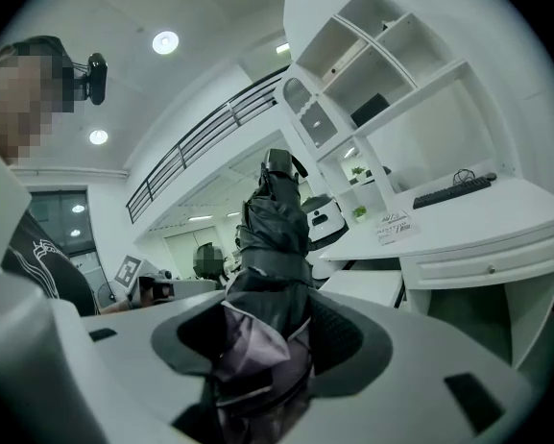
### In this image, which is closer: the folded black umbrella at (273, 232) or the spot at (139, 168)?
the folded black umbrella at (273, 232)

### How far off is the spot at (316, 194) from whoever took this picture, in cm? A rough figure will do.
223 cm

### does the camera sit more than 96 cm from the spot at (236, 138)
yes

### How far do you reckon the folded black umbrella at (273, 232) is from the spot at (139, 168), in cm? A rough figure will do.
530 cm

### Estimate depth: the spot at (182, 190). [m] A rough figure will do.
2.69 m

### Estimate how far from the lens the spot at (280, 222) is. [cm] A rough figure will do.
11 cm

